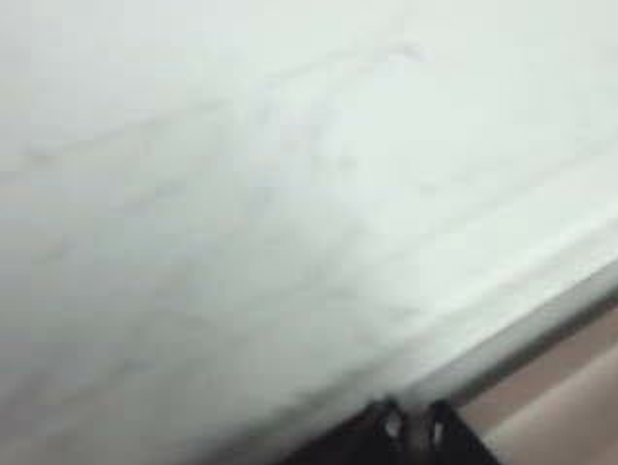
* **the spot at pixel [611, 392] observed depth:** 13 cm.
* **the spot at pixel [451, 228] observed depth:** 14 cm.
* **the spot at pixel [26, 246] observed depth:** 14 cm.
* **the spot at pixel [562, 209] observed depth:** 14 cm.
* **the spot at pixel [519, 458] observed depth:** 12 cm.
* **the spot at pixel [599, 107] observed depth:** 15 cm.
